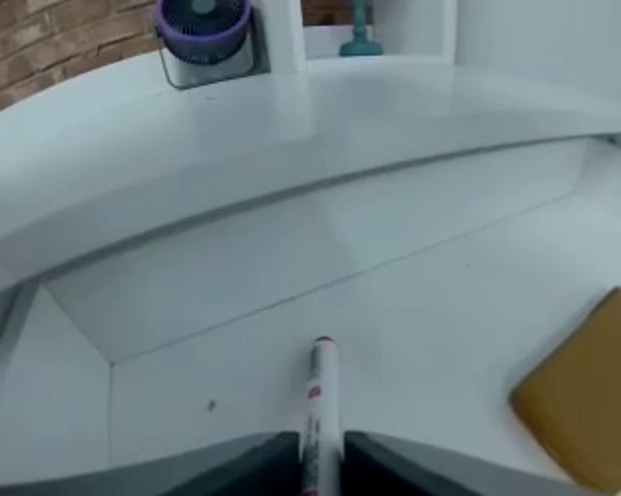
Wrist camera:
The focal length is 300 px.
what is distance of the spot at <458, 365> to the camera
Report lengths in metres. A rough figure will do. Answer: 0.15 metres, roughly.
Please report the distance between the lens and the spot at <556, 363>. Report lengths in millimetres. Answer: 129 millimetres or so.
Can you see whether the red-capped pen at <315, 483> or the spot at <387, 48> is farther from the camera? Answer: The spot at <387, 48> lies farther out.
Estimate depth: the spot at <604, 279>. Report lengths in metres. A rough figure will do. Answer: Roughly 0.19 metres from the viewpoint.
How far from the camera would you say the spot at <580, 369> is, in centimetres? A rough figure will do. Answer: I'd estimate 12 centimetres.
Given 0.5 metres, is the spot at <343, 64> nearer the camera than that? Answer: yes
